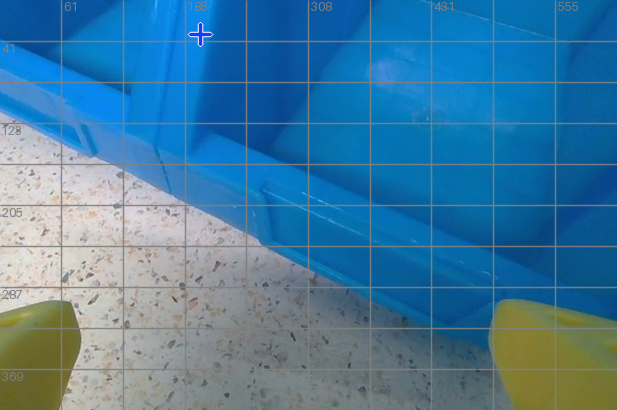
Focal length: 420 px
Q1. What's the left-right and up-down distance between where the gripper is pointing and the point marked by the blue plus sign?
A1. 2.4 cm left, then 5.3 cm up

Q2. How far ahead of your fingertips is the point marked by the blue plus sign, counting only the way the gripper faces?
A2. 5.8 cm

